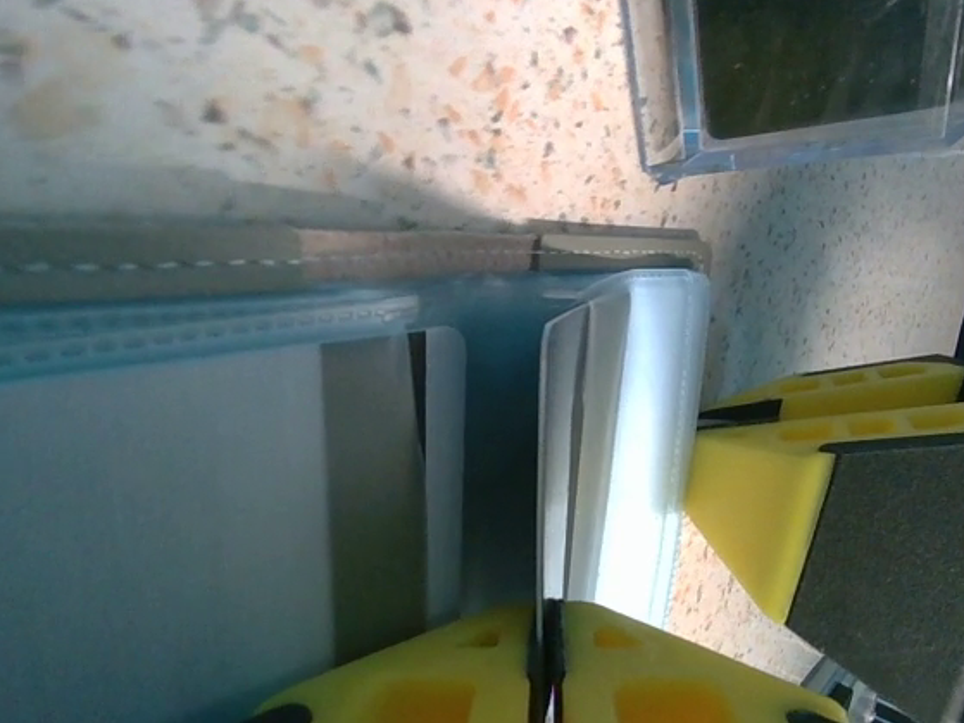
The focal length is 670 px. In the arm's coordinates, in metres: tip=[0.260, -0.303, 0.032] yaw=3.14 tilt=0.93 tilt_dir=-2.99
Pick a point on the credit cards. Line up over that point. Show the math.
Credit cards: pixel (813, 49)
Where the gripper would land: (462, 592)
Offset right in the picture ≈ 0.062 m
Offset up in the picture ≈ 0.079 m
Picture right, in the arm's axes = (cos(yaw), sin(yaw)) = (cos(3.14), sin(3.14)) = (-1.000, 0.002)
Picture up, in the arm's axes = (-sin(yaw), cos(yaw)) = (-0.002, -1.000)
Move = offset right × picture right + offset up × picture up = 0.062 × (-1.000, 0.002) + 0.079 × (-0.002, -1.000) = (-0.062, -0.079) m
Goal = tip + move = (0.260, -0.303) + (-0.062, -0.079) = (0.198, -0.382) m
Length of the move = √((-0.062)² + (-0.079)²) = 0.100 m
Lined up before moving (within 0.02 m)? 0.100 ≥ 0.02, so no
